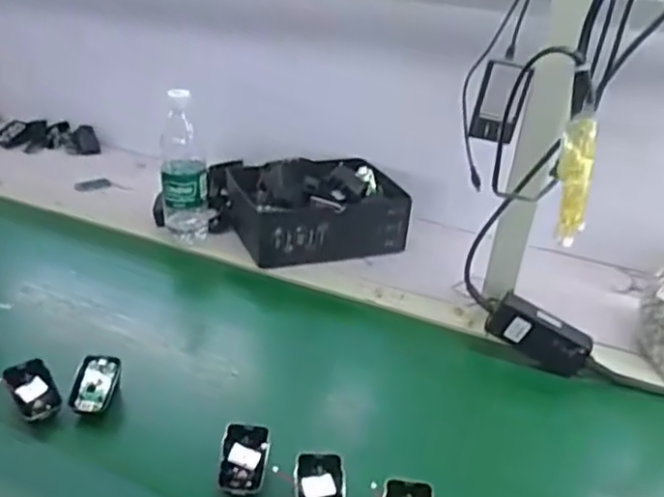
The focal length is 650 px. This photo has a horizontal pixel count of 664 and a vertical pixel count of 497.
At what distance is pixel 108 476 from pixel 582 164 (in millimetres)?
631

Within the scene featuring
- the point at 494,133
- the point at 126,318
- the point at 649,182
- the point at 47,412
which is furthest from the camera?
the point at 649,182

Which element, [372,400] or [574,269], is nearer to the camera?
[574,269]

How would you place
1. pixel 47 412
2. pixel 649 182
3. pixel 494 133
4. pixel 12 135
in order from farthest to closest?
pixel 12 135
pixel 649 182
pixel 494 133
pixel 47 412

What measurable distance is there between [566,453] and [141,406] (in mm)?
631

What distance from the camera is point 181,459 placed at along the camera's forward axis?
0.816 metres

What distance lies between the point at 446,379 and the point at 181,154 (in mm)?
534

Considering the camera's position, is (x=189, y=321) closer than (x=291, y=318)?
Yes

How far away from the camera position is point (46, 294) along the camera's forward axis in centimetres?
84.6

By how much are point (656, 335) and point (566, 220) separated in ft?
1.659

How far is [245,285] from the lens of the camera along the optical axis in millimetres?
972

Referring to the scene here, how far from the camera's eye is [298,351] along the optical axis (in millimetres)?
1031

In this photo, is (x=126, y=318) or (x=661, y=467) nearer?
(x=126, y=318)

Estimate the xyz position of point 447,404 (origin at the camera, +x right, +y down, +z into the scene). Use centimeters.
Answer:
(18.2, 24.9, 103.4)

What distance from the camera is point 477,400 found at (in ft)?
3.360

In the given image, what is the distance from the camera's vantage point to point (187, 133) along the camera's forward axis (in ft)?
3.000

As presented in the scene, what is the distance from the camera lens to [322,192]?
3.407 ft

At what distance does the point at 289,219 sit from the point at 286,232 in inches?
0.73

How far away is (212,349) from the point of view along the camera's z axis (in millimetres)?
963

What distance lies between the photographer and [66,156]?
4.235ft

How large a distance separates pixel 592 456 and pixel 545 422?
79 millimetres

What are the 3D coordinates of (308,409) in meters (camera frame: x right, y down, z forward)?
(-0.038, 0.262, 1.040)

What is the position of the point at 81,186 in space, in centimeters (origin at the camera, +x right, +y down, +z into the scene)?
(-45.8, -11.3, 117.2)
